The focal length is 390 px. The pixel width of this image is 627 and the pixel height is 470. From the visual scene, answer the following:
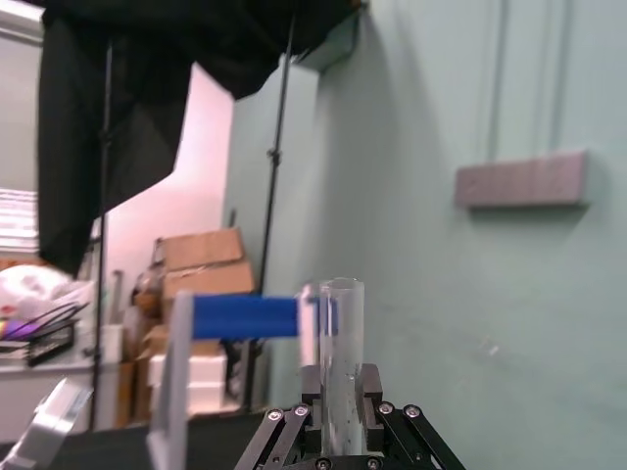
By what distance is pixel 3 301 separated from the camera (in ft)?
3.89

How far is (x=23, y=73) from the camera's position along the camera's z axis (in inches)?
91.72

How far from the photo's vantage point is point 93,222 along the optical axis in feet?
3.72

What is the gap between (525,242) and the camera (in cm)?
73.9

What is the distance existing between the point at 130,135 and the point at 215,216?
62.11 inches

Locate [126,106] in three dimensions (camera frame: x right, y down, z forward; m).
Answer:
(-0.569, -0.404, 1.144)

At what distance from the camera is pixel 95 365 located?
1.03 meters

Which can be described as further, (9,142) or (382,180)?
(9,142)

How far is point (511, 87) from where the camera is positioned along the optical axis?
793 millimetres

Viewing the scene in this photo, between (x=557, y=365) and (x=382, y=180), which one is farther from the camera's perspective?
(x=382, y=180)

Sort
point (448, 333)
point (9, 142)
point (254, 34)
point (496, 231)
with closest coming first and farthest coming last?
1. point (496, 231)
2. point (448, 333)
3. point (254, 34)
4. point (9, 142)

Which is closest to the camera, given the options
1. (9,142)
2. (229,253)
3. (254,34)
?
(254,34)

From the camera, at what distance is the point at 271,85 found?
2052mm

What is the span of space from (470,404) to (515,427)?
0.10 metres

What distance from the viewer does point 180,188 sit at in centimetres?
260.6

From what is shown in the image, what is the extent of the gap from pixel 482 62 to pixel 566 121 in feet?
0.88

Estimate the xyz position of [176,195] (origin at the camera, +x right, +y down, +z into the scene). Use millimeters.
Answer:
(-947, -310, 2595)

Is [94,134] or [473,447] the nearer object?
[473,447]

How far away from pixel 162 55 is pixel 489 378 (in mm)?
1257

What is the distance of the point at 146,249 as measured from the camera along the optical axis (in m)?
2.54

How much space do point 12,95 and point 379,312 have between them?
8.511 feet

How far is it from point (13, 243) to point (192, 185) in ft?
3.61

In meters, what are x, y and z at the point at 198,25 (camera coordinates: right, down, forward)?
(-0.348, -0.631, 1.121)
